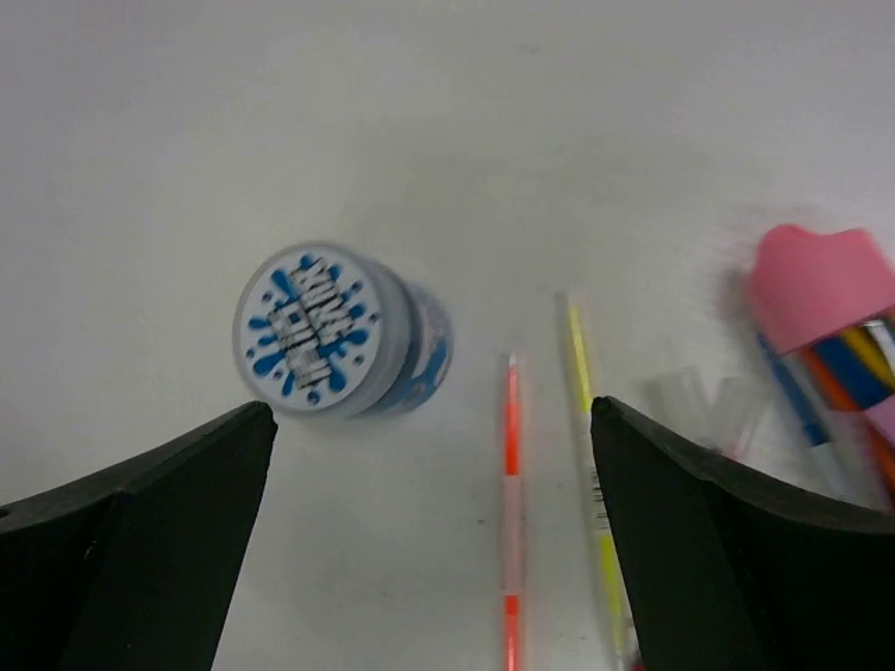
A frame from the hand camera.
<question>Which is safer from a crop that removes the top part of the photo, the orange pen at x=513, y=509 or the thin yellow pen at x=579, y=366?</question>
<answer>the orange pen</answer>
<question>Suppose you tipped the photo onto its side so its top edge faced right. Which of the orange pen at x=513, y=509 or the thin yellow pen at x=579, y=366 would sit nearer the left edge?</question>
<answer>the orange pen</answer>
